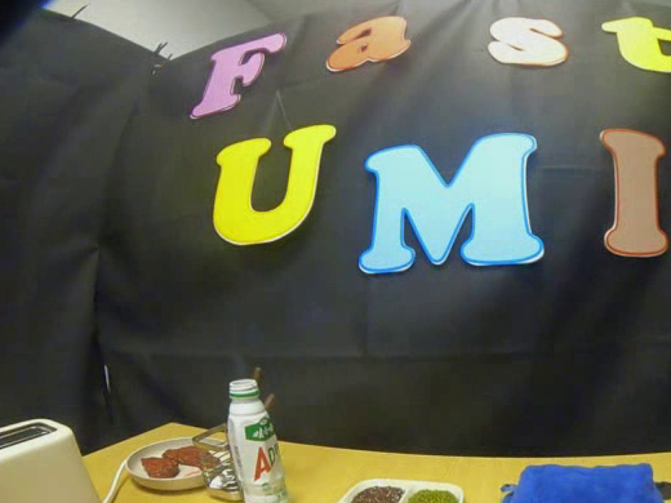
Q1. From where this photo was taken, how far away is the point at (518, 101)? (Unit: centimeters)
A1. ~79.3 centimeters

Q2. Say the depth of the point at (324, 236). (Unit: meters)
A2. ~0.900 meters

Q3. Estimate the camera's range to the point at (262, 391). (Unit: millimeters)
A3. ~891 millimeters

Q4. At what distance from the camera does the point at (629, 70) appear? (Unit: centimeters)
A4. ~71.2 centimeters

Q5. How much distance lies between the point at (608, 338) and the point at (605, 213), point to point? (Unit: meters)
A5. ~0.279 meters

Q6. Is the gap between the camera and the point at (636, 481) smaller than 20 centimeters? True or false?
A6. false

